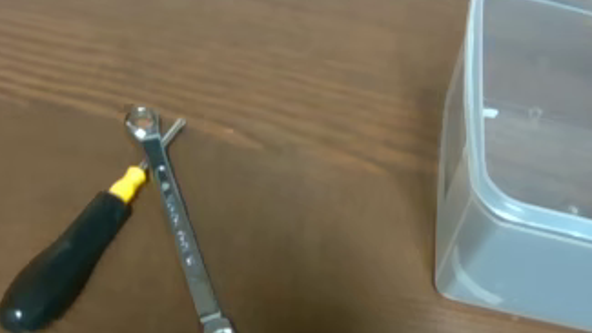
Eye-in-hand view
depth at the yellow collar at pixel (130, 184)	32.7 centimeters
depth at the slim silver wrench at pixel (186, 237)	31.5 centimeters
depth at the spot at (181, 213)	32.3 centimeters
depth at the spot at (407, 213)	34.4 centimeters
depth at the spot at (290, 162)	36.3 centimeters
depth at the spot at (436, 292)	31.0 centimeters
